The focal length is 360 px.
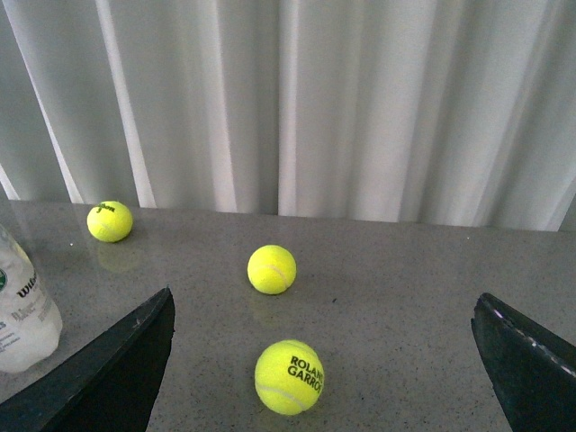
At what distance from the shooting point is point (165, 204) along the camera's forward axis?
28.45 inches

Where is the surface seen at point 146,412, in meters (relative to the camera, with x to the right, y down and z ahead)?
(-0.034, 0.047, 0.086)

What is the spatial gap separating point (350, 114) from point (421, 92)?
11.9 centimetres

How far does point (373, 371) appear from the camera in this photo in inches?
15.78

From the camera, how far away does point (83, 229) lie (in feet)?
2.114

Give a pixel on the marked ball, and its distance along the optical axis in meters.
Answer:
[288,377], 0.326 meters

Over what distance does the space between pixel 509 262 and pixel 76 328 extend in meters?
0.655

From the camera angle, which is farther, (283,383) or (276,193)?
(276,193)

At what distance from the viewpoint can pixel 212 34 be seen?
53.8 centimetres

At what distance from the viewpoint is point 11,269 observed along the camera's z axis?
32.5 cm

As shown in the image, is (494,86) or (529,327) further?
(494,86)

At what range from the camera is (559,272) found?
0.571 metres

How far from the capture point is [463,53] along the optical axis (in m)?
0.566

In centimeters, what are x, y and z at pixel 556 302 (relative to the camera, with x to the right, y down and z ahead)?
(38.5, 11.8, 50.9)

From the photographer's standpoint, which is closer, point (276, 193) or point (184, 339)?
point (184, 339)

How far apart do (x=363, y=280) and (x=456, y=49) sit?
1.291ft

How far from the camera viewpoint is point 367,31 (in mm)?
548

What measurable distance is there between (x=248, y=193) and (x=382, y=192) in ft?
0.836
